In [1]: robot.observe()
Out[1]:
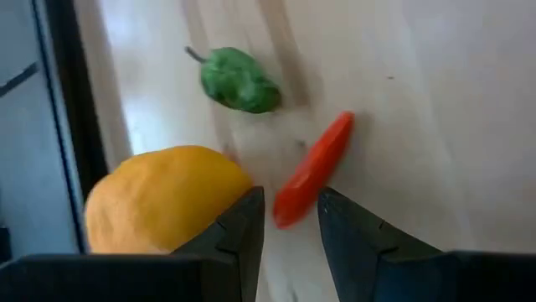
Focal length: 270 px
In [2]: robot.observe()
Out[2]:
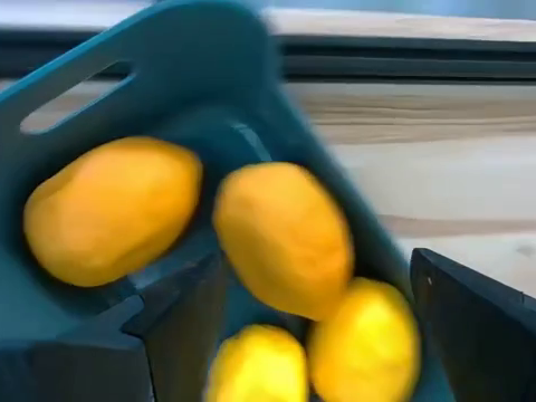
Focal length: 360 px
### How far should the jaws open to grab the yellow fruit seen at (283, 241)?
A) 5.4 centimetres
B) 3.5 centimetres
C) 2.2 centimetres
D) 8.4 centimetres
A

